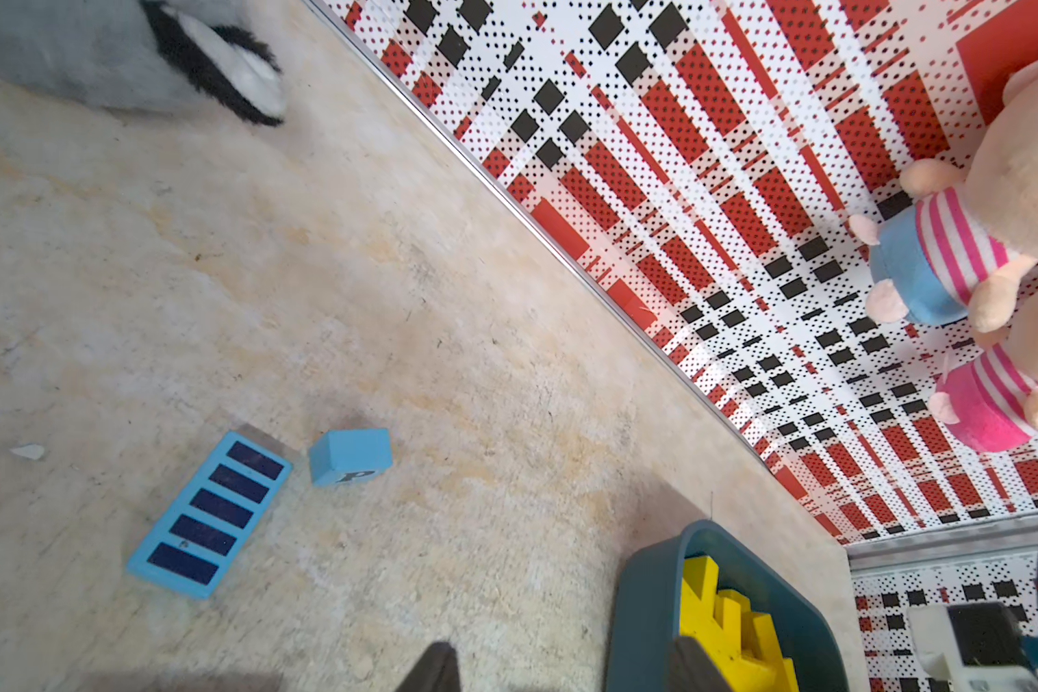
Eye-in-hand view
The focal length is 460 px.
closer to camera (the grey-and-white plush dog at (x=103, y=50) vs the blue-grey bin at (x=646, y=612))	grey-and-white plush dog
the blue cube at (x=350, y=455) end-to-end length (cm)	4
